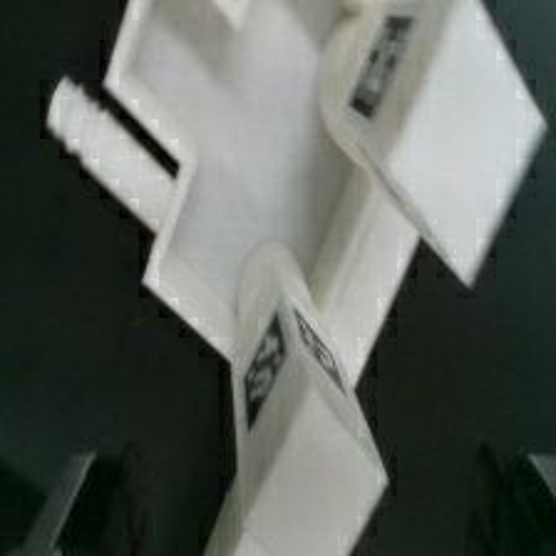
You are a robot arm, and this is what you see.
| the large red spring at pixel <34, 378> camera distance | Not found |
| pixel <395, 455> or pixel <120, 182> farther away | Pixel <395, 455> |
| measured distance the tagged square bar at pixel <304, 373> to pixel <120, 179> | 90 millimeters |
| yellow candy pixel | Not in this picture |
